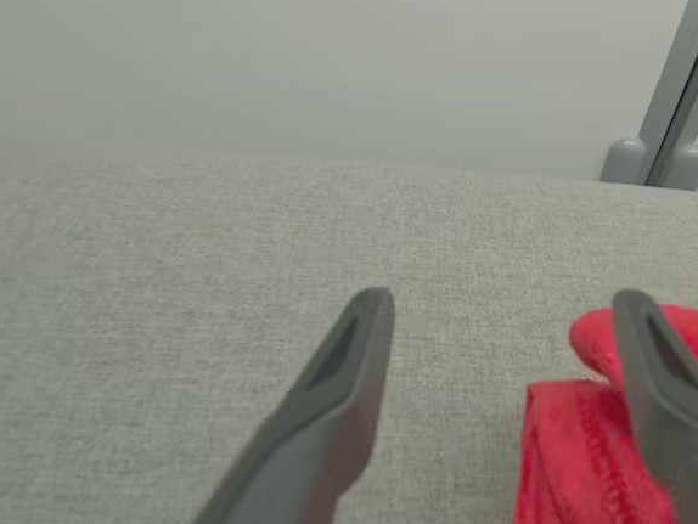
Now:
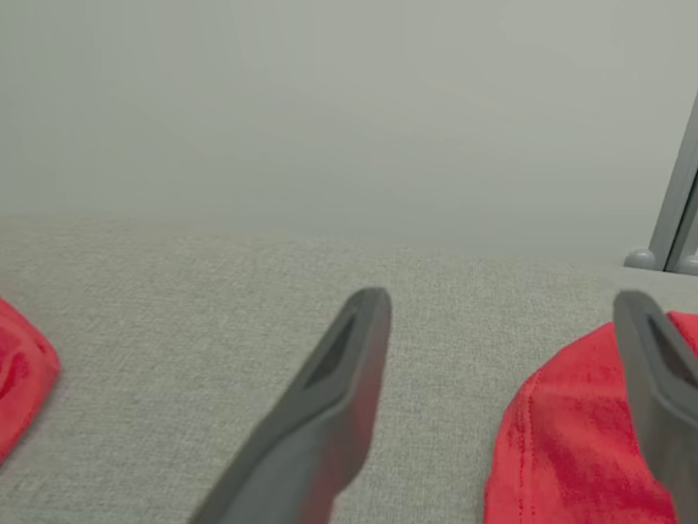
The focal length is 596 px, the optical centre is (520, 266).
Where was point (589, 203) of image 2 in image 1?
[566, 76]
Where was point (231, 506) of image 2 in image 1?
on the gripper
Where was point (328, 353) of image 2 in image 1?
on the gripper
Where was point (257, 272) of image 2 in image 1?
[31, 231]
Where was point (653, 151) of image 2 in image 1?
[652, 6]
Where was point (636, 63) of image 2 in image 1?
out of view
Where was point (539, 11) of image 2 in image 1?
out of view
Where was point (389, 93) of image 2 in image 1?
out of view
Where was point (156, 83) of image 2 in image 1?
out of view
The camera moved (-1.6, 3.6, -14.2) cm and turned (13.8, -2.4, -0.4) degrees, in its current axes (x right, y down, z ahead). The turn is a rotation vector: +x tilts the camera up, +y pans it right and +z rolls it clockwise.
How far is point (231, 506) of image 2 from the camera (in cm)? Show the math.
In image 1: it moves with the camera, so can't triangulate
Depth ≈ 6.4 cm
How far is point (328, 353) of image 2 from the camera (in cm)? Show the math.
In image 1: it moves with the camera, so can't triangulate
Depth ≈ 8.7 cm
